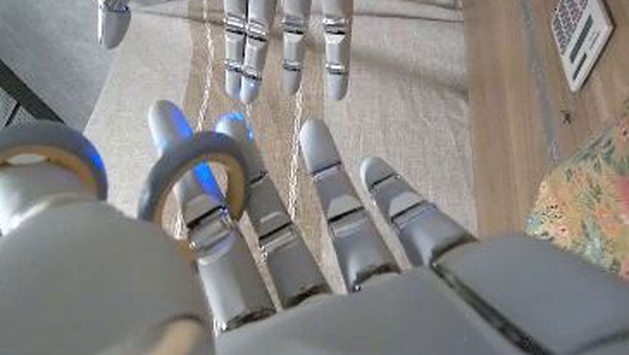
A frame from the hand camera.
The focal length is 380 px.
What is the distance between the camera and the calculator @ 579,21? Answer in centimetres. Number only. 35.0
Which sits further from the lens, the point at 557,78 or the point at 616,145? point at 557,78
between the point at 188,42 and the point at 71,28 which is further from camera point at 71,28
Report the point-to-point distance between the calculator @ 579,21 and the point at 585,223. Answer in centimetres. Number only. 16.3
